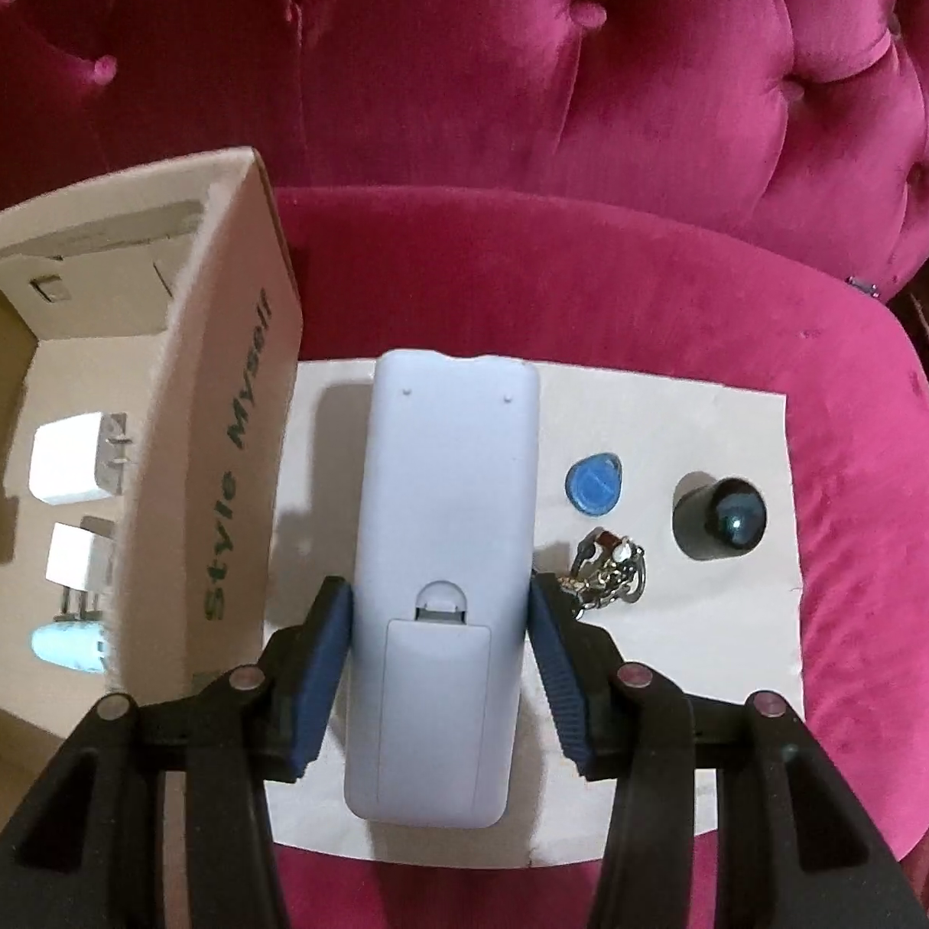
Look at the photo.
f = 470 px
the white remote control at <446, 547> - width - 4.4 centimetres
the box at <236, 410>/the blue key fob at <593, 482> farther from lens - the blue key fob
real distance the blue key fob at <593, 482> to the beige paper sheet at <703, 425> - 7.8 centimetres
shallower of the beige paper sheet at <703, 425> and the white remote control at <446, 547> - the white remote control
camera-nearest of the chargers at <68, 459> and the red velvet tufted sofa at <527, 89> - the chargers
